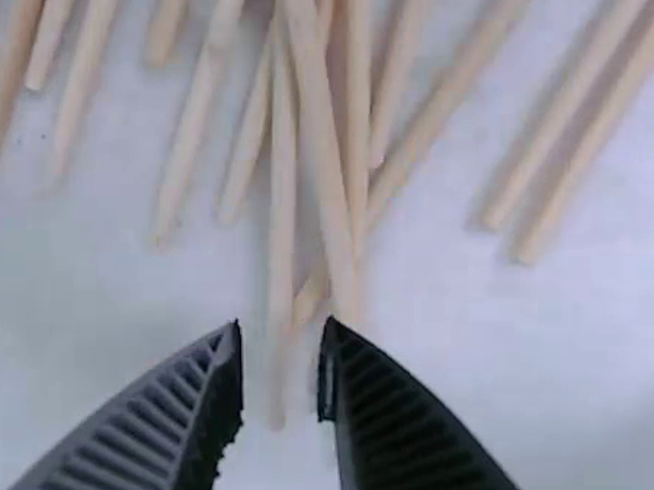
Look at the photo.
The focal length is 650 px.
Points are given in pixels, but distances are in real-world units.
Going straight from the spot at (438, 55) to the spot at (211, 115) covers 49 millimetres.
The depth at the spot at (211, 115) is 139 millimetres.
The estimated distance from the spot at (522, 98) to the spot at (244, 198) is 63 millimetres.
The depth of the spot at (51, 133) is 142 millimetres.
In camera coordinates, the spot at (522, 98) has a depth of 138 millimetres.
Looking through the camera, the spot at (513, 262) is about 152 millimetres away.
The estimated distance from the spot at (513, 262) to the spot at (51, 133) is 108 millimetres.
